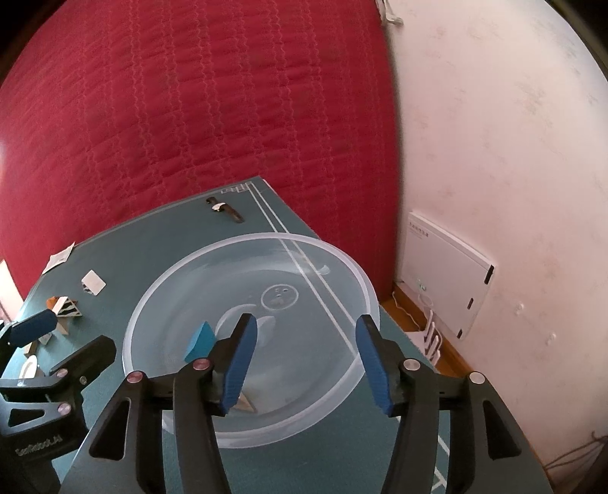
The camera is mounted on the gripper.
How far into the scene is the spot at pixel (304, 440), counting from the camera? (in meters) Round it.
About 0.12 m.

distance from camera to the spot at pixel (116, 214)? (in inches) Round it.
About 20 in.

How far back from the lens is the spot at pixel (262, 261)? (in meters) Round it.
About 0.27 m.

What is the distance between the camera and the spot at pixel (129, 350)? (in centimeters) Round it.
About 14 cm.

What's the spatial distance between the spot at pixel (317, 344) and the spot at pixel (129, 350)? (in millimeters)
About 159 mm.

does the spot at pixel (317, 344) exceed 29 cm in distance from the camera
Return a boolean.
False

